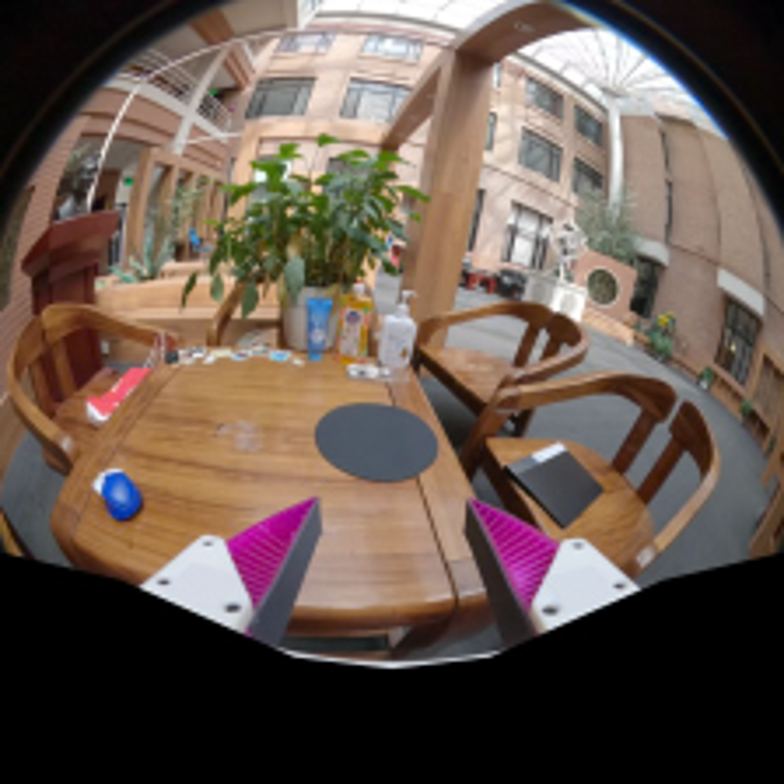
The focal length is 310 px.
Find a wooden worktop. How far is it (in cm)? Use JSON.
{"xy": [246, 439], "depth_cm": 45.7}
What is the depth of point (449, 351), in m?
1.52
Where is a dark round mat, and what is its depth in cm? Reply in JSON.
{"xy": [376, 442], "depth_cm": 51.2}
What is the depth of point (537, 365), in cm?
103.7
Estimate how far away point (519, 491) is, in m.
0.68
